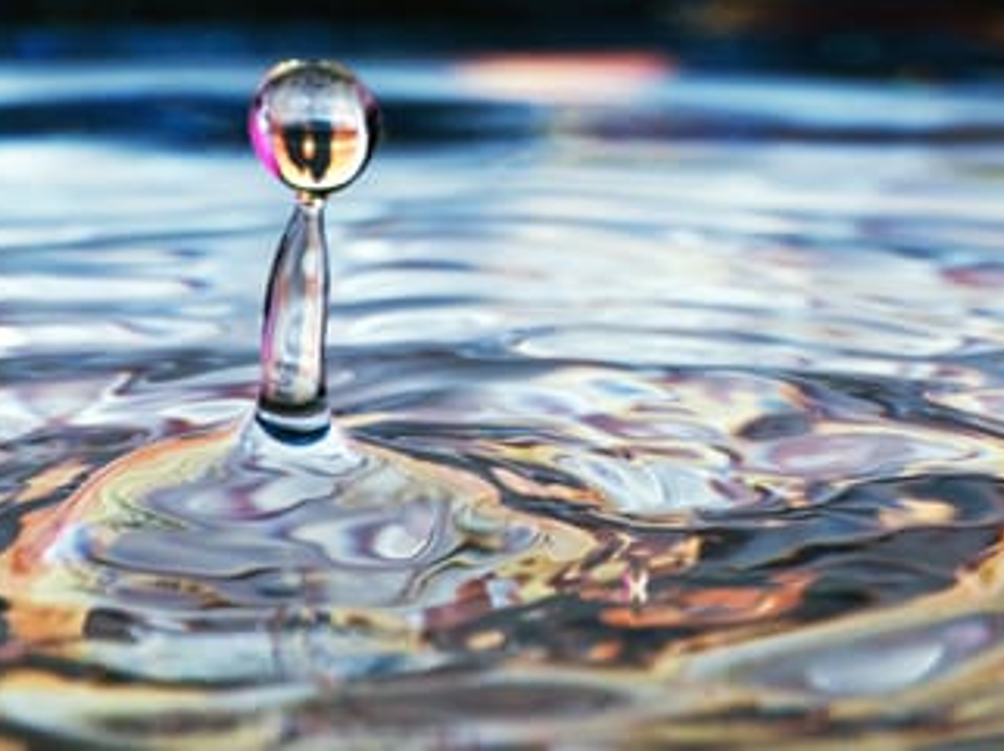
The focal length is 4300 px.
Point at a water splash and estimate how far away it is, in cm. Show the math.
Position in the image: (297, 288)
Edge pixels: (288, 437), (319, 63)
Size in pixels = √((319 − 288)² + (437 − 63)²) = 375 px
Physical size ≈ 1.4 cm
Depth = focal length × physical size / size in pixels = 4300 × 1.4 / 375 = 16.1 cm
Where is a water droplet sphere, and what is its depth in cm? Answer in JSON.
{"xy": [313, 126], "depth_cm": 15.9}
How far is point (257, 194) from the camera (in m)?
0.21
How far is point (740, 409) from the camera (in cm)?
17.0
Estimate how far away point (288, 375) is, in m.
0.16
